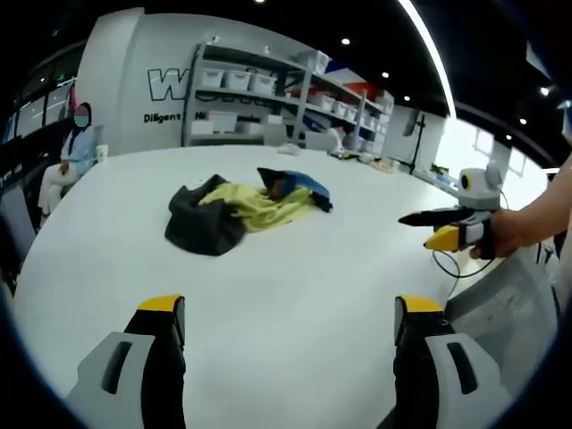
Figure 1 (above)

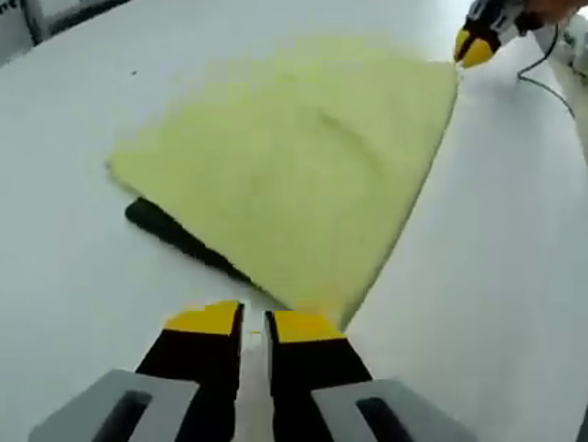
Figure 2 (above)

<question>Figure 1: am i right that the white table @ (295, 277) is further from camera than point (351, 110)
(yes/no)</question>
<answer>No.</answer>
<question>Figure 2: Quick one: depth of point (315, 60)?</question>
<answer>Looks like 331 mm.</answer>
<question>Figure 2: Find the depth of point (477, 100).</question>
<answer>305 mm or so.</answer>
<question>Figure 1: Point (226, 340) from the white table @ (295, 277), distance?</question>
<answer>They're about 124 mm apart.</answer>
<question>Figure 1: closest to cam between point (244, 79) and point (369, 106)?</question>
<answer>It looks like point (244, 79) is nearer.</answer>
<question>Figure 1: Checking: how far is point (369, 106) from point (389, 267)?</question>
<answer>It's about 4451 mm.</answer>
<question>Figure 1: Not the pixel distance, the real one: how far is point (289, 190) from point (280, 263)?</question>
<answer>Estimated: 179 mm.</answer>
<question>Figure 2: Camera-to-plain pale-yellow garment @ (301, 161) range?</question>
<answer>Its depth is about 226 mm.</answer>
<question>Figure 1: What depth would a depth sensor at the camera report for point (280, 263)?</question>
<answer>263 mm.</answer>
